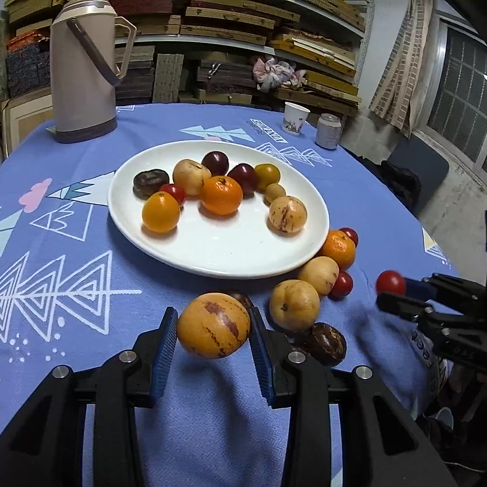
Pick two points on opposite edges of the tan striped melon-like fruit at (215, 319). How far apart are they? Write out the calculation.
True span ≈ 3.3 cm
Edges: (205, 357), (223, 293)
Span in pixels = √((223 - 205)² + (357 - 293)²) = 66 px
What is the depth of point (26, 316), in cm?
15.2
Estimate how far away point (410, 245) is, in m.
0.298
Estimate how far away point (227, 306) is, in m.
0.110
